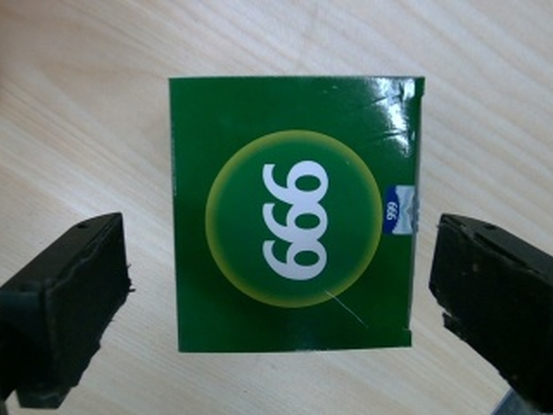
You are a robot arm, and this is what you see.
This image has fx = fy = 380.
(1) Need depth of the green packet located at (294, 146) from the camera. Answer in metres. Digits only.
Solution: 0.110
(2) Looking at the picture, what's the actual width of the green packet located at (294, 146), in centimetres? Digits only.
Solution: 7.3
